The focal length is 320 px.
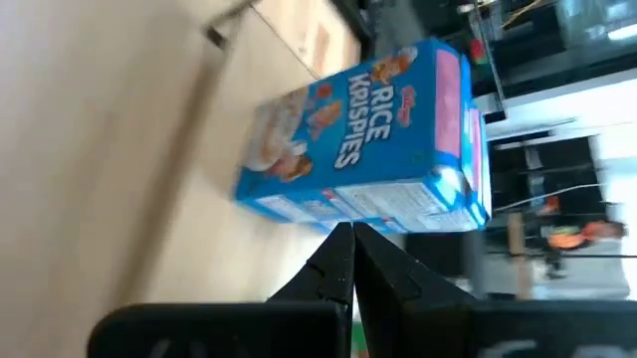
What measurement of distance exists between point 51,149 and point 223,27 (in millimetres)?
156

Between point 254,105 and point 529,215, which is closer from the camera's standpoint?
point 254,105

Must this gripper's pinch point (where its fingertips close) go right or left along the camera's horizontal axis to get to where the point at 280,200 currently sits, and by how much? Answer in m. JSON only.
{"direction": "left", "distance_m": 0.034}

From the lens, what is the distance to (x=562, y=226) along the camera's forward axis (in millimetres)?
3147

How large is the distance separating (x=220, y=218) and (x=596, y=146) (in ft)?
14.849

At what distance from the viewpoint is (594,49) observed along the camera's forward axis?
11.388 feet

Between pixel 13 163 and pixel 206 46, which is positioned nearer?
pixel 13 163

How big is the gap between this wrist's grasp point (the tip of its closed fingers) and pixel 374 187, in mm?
34

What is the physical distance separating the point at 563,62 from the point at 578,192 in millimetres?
1555

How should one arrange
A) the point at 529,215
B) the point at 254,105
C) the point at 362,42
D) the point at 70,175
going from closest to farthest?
the point at 70,175 < the point at 254,105 < the point at 362,42 < the point at 529,215

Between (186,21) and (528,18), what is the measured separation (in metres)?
4.513

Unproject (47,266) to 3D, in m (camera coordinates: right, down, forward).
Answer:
(-0.128, 0.040, 0.148)

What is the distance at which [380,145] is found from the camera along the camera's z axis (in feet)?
0.463

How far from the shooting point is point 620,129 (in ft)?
11.436

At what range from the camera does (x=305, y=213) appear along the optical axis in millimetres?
184

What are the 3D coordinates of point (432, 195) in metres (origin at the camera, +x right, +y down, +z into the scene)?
(0.044, 0.006, 0.131)

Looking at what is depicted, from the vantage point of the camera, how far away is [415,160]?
0.417 ft

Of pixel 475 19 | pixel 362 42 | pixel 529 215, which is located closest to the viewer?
pixel 362 42

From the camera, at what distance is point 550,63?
376.9 centimetres

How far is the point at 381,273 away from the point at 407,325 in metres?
0.016

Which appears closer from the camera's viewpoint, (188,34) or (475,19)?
(188,34)

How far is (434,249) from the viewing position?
2.727 m

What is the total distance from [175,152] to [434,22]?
3859 millimetres

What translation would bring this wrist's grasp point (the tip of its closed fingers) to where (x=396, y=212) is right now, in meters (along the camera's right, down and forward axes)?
(0.025, -0.003, 0.048)

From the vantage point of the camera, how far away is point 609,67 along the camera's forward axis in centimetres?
344.2

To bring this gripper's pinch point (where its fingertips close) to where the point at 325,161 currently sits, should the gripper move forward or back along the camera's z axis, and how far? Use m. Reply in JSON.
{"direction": "forward", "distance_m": 0.047}

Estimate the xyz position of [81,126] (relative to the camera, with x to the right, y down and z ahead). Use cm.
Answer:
(-12.6, -2.7, 16.6)
